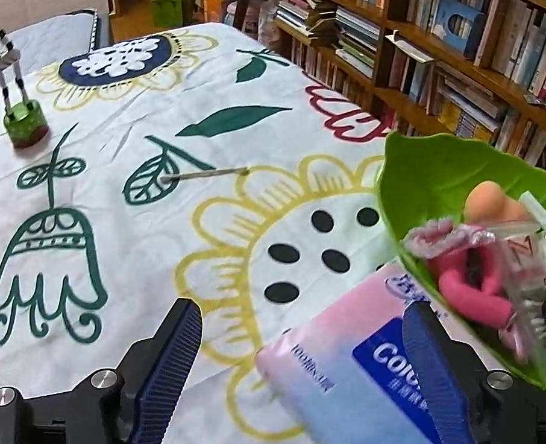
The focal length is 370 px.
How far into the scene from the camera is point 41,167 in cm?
28.8

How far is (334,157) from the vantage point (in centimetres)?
30.8

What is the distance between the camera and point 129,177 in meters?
0.283

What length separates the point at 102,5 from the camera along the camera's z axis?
108.23 inches

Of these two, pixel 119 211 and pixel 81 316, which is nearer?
pixel 81 316

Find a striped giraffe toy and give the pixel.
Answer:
(16,88)

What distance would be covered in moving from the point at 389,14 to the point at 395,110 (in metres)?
0.318

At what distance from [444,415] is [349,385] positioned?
6.6cm

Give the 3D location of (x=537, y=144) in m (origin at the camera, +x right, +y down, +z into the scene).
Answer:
(0.654, -0.188, 0.736)

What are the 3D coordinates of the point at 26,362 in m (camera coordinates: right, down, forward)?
(-0.152, 0.086, 0.179)

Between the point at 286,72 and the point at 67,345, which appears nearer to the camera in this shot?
the point at 67,345

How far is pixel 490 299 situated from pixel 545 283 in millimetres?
59

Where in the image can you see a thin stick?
(209, 174)

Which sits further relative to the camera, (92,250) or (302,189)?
(302,189)

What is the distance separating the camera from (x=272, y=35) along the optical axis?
174.1 cm

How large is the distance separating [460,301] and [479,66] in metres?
0.863

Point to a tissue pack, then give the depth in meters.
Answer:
[360,402], 0.133 meters

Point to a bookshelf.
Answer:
(510, 28)

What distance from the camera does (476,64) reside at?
78.0 cm

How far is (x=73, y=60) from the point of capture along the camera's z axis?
1.385ft

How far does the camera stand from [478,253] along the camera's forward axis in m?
0.192

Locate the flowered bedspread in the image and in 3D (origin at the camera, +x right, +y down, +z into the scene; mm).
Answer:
[58, 282], at (-144, 41, 218)
